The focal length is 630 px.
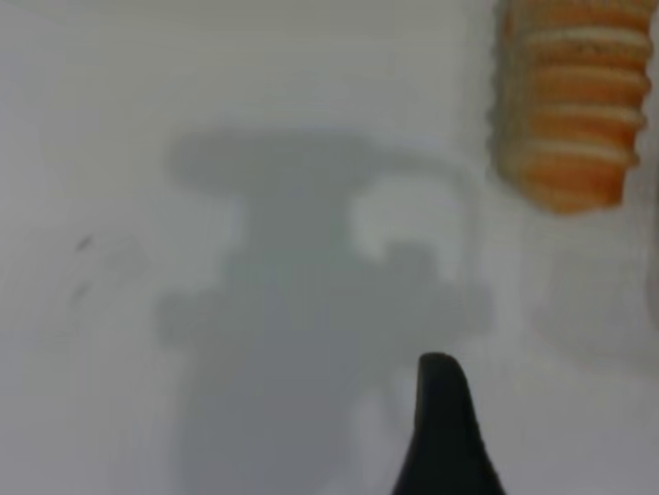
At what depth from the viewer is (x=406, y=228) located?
0.303 m

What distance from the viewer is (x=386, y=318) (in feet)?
0.998

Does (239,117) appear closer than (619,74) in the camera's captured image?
No

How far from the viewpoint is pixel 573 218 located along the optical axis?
309 mm

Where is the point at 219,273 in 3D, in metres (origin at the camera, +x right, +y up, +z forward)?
(-0.055, -0.009, 0.297)

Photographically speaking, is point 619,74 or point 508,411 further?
point 508,411

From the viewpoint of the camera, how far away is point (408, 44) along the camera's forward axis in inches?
11.79

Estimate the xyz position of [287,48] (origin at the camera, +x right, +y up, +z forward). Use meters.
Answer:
(-0.023, 0.096, 0.295)

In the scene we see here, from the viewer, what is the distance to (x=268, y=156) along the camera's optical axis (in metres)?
0.297

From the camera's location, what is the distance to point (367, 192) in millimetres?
301

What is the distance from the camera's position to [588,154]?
267mm

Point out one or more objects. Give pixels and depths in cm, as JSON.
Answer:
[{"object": "bread", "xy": [571, 98], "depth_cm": 26.6}]

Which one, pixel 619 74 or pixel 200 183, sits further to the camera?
pixel 200 183

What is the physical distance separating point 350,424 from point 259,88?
16.5 centimetres

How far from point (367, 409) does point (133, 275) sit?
0.217m

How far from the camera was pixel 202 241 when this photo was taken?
0.296m

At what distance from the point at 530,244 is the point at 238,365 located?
152mm

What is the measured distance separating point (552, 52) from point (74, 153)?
0.215 meters
